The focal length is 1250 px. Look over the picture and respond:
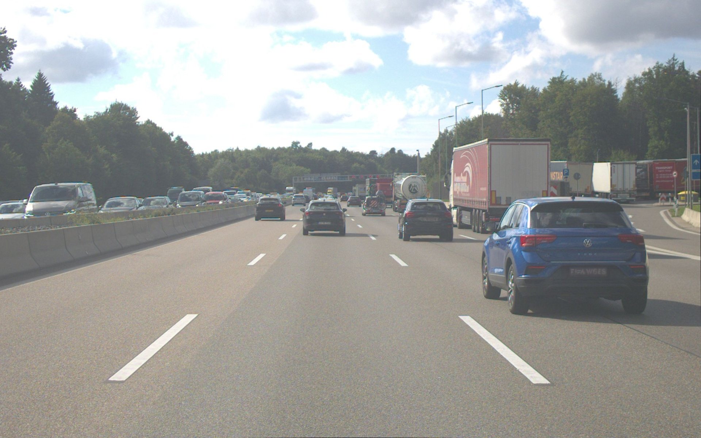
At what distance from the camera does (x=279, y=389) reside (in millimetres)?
10039

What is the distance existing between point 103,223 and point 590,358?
22750 millimetres

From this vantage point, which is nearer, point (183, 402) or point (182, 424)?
point (182, 424)

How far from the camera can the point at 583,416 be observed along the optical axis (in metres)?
8.86

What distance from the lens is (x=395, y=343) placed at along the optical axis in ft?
43.5

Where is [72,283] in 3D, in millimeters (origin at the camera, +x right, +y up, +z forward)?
(-4860, -1205, 22065)

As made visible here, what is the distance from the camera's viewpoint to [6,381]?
409 inches

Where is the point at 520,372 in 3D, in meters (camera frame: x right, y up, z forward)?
(1.53, -1.40, 11.14)

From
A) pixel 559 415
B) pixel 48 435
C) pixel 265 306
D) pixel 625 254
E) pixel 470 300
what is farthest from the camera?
pixel 470 300

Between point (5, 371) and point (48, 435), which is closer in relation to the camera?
point (48, 435)

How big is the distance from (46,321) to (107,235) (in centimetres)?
1838

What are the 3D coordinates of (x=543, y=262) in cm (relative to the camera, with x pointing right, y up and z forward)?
(232, -57, 1490)

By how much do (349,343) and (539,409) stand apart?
14.6 ft

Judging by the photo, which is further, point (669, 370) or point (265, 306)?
point (265, 306)

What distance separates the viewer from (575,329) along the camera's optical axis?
571 inches

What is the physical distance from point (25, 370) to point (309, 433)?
373 cm

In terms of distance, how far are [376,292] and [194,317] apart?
4790 millimetres

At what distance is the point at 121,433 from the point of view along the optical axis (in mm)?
8123

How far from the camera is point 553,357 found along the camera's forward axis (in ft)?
40.1

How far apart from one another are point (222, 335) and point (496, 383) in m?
4.34

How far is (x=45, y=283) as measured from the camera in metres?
21.9

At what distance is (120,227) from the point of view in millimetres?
35402

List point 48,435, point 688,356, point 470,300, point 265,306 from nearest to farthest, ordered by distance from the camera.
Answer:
point 48,435
point 688,356
point 265,306
point 470,300
